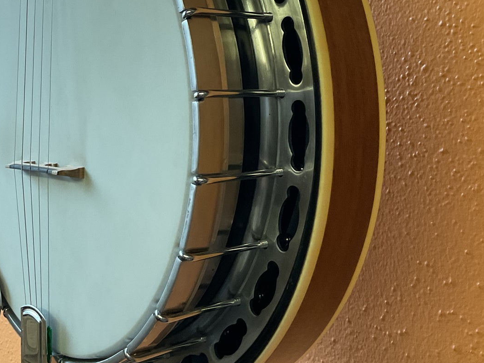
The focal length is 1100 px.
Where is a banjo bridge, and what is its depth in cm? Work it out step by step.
Location: (50, 169)
Endpoints: (8, 164), (85, 173)
Span in the image = √((85 - 8)² + (173 - 164)²) = 78 px
Real span ≈ 4.5 cm
Depth = focal length × real span / span in the image = 1100 × 4.5 / 78 = 63.5 cm
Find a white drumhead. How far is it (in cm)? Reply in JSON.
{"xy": [86, 114], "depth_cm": 63.4}
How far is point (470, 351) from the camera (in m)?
0.574
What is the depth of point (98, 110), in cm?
62.5
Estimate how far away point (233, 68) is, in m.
0.566
